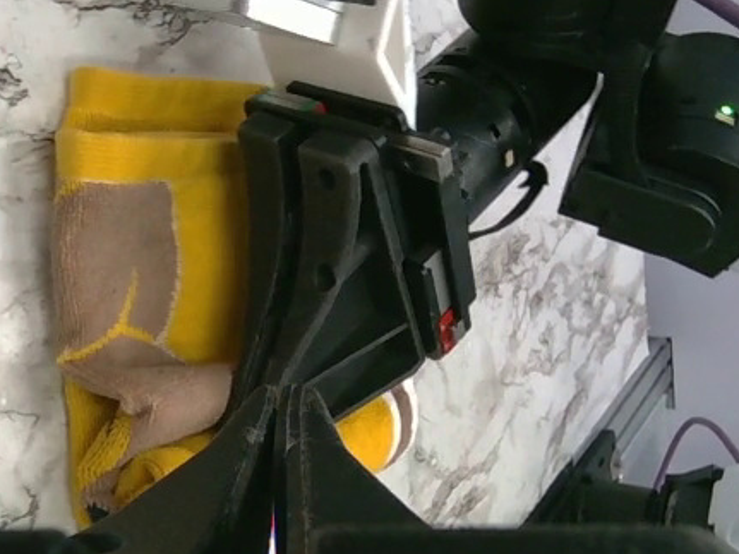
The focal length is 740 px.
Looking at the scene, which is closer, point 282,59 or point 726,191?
point 282,59

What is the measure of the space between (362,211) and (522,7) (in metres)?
0.088

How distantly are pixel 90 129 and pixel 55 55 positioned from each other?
29 millimetres

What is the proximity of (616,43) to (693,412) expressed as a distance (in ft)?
2.427

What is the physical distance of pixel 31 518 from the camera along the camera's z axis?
0.230m

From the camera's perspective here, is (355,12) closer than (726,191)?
Yes

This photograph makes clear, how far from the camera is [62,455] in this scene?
240 millimetres

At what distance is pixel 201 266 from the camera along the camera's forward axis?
26.9 centimetres

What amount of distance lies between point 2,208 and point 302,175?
93 millimetres

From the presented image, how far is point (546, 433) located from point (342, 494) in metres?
0.539

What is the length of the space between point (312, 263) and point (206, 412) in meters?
0.062

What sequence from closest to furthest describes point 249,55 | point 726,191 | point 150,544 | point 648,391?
point 150,544 → point 726,191 → point 249,55 → point 648,391

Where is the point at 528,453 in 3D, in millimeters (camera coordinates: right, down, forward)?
(120, 135, 570)

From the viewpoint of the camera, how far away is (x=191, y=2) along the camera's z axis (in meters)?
0.208

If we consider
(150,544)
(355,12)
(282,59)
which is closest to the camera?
(150,544)

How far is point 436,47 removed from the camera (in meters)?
0.441

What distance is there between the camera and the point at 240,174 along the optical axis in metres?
0.276

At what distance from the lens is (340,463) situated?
0.325 feet

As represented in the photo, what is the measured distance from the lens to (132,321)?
24.5 cm

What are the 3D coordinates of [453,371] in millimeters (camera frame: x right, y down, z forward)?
(52, 59, 469)

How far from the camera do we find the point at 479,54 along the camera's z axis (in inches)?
11.17

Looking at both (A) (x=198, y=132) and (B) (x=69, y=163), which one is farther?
(A) (x=198, y=132)

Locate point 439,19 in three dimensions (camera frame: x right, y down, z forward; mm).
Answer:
(40, -150, 445)
